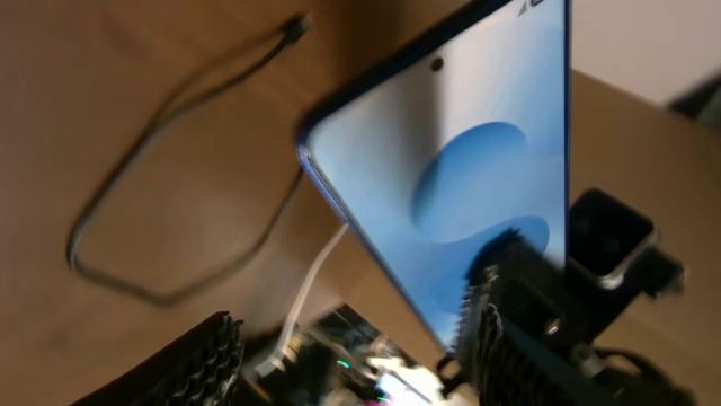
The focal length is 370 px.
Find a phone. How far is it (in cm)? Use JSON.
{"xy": [434, 142], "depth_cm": 9.9}
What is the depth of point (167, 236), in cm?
30.3
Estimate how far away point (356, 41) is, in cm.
36.7
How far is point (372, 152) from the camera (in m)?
0.093
